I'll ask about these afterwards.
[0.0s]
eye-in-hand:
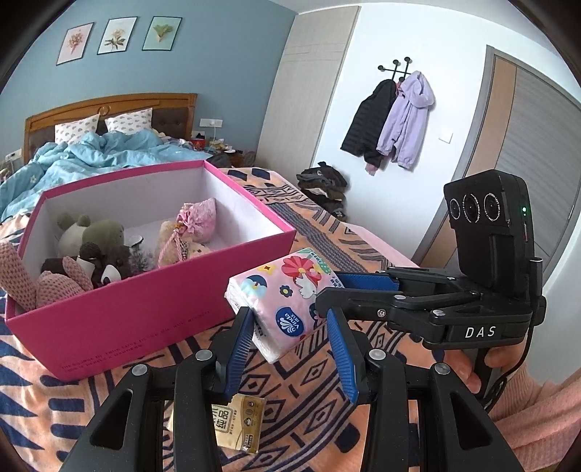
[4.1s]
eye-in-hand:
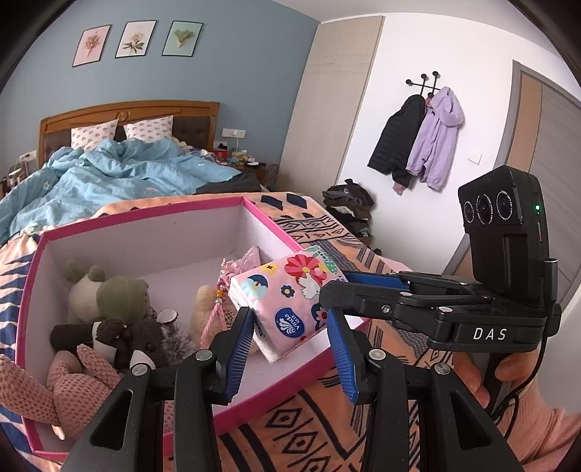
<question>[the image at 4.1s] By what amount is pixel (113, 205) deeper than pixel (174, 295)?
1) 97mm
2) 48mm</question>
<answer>1)</answer>
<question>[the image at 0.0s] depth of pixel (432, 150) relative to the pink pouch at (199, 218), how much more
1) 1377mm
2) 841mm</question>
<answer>2)</answer>
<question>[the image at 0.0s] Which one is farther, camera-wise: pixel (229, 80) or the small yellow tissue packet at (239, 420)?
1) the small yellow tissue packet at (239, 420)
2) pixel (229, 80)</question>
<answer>2)</answer>
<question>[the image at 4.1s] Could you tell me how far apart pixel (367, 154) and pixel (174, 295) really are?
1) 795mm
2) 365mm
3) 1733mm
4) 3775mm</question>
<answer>3)</answer>
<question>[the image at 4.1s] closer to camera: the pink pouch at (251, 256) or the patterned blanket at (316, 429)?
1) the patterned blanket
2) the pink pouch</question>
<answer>1)</answer>
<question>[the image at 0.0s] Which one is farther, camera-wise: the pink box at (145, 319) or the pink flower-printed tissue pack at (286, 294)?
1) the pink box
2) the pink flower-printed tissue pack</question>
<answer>1)</answer>
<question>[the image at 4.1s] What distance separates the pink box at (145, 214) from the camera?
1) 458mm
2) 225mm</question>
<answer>2)</answer>
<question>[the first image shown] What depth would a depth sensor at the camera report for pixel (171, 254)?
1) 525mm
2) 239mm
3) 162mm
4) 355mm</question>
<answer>2)</answer>
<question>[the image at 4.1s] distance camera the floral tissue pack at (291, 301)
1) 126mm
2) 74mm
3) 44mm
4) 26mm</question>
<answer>1)</answer>
